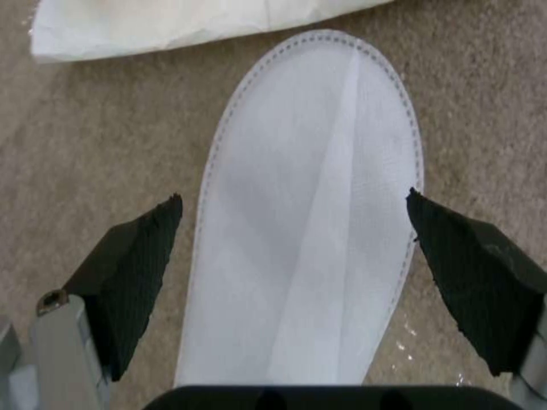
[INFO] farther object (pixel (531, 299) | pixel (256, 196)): pixel (256, 196)
